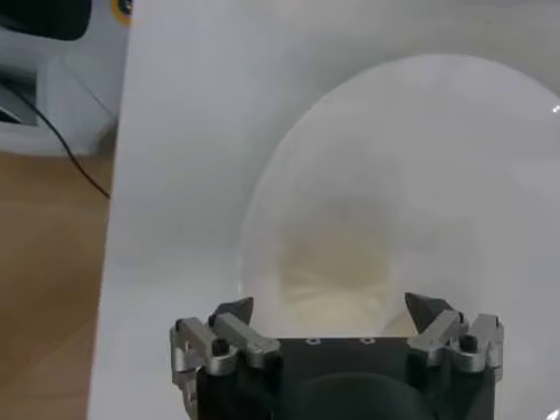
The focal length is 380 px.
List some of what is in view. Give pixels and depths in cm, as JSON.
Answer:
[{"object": "baozi", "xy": [332, 273], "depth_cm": 27.9}, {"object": "plate", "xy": [471, 171], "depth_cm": 28.5}]

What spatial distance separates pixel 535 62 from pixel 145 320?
1.212 feet

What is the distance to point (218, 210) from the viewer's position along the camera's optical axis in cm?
27.9

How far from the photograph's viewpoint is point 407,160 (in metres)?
0.28

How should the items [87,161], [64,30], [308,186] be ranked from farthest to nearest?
[87,161] > [64,30] > [308,186]

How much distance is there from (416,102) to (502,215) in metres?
0.12

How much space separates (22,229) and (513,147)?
111.3cm

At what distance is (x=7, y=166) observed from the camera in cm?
99.6

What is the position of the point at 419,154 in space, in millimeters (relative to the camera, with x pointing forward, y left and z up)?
(280, -107, 42)

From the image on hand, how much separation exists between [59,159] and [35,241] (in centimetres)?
21.9

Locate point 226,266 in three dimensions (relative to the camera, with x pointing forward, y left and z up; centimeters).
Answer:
(28.1, 3.9, -4.2)

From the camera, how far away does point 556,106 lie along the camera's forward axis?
0.876 feet

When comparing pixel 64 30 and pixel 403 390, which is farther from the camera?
pixel 64 30

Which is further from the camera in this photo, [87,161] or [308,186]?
[87,161]

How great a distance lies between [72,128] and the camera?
0.78 m

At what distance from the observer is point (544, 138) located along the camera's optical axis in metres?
0.27

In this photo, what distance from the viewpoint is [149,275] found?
27.7 cm

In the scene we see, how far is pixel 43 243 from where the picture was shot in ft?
3.33
